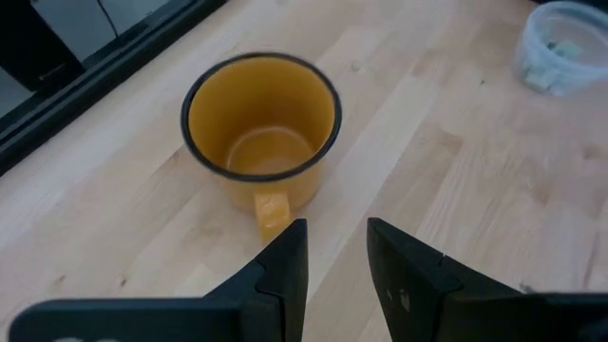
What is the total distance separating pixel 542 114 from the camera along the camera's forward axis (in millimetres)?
346

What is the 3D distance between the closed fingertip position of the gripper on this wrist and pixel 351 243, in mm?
173

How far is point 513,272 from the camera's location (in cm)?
26.7

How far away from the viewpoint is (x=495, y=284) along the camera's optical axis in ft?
0.20

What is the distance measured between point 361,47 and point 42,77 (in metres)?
1.65

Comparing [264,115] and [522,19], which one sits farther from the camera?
[522,19]

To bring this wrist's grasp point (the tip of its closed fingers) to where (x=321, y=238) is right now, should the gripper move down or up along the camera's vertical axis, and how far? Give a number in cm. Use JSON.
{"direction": "down", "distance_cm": 3.9}

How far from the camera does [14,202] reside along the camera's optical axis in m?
0.28

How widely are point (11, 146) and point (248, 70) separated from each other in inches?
9.71

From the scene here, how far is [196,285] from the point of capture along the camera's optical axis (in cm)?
25.5

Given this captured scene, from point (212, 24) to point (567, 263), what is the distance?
46.5 centimetres

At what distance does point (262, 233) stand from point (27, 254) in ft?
0.71

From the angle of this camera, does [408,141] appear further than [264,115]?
Yes

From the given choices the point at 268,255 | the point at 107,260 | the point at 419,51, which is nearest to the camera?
the point at 268,255

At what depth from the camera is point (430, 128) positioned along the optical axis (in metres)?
0.33

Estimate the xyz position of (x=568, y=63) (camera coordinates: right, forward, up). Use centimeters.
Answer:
(27.1, 31.5, 11.5)

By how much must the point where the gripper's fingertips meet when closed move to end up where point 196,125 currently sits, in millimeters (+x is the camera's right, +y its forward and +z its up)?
(-91, 116, 55)

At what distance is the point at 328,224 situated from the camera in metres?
0.28

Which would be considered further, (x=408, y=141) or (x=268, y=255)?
(x=408, y=141)

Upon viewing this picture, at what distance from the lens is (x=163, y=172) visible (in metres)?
0.30

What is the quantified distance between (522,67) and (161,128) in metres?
0.41

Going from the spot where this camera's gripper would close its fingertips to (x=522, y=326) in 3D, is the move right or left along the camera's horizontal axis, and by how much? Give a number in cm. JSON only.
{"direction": "right", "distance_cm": 1.8}

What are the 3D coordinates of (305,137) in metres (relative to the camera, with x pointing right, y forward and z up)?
(-0.001, 0.302, 0.036)

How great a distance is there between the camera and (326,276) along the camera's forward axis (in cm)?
26.1

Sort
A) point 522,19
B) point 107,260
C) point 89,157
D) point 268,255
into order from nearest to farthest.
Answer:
1. point 268,255
2. point 107,260
3. point 89,157
4. point 522,19

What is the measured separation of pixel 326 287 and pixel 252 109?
0.556 ft

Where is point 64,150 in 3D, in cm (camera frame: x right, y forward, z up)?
(-24.5, 30.8, 2.4)
